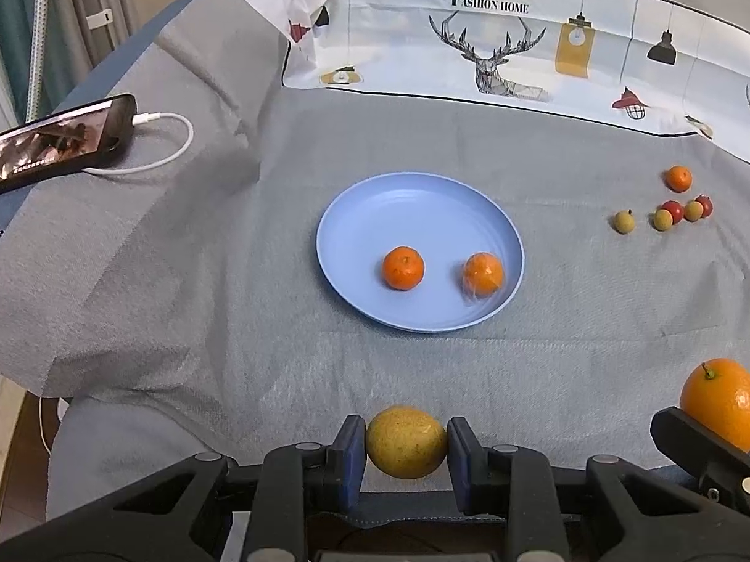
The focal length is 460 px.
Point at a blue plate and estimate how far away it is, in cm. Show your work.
Pixel: (361, 219)
Edges: (315, 244), (524, 261)
Span in pixels = √((524 - 315)² + (261 - 244)²) = 210 px
Real span ≈ 19.7 cm
Depth = focal length · real span / span in pixels = 460 · 19.7 / 210 = 43.2 cm
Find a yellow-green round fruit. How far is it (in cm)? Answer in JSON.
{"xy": [407, 442], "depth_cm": 12.9}
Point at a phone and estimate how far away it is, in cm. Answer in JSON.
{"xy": [52, 145], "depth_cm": 25.5}
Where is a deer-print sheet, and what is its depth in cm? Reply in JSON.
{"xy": [546, 53], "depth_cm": 66.2}
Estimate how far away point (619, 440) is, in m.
0.36
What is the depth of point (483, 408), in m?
0.37
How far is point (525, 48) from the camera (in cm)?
66.0
